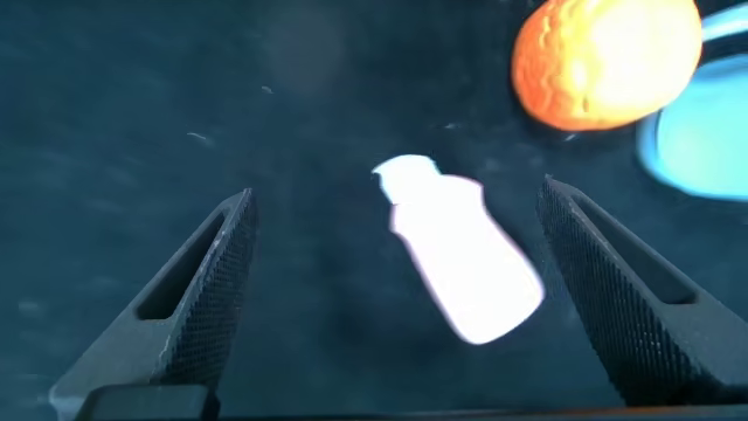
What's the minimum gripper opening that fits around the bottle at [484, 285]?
0.048 m
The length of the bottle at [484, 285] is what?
0.114 m
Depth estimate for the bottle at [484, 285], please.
0.204 m
